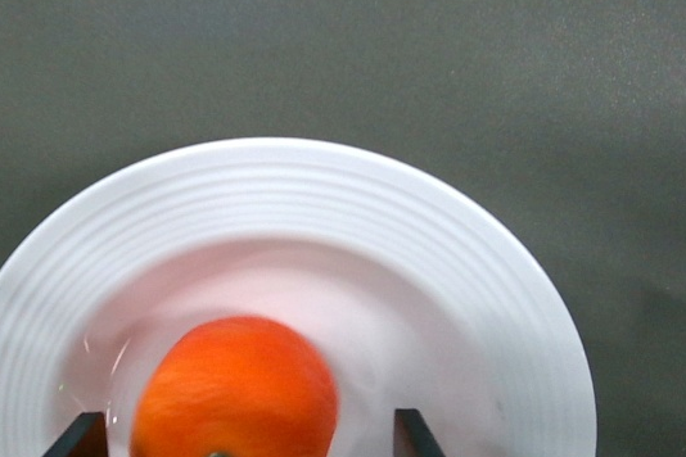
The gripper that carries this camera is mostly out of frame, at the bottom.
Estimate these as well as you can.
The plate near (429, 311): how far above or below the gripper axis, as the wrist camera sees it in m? Looks like 0.043 meters up.
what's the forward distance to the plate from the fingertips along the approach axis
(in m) That'd be 0.006 meters.
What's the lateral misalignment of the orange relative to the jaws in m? About 0.003 meters left.
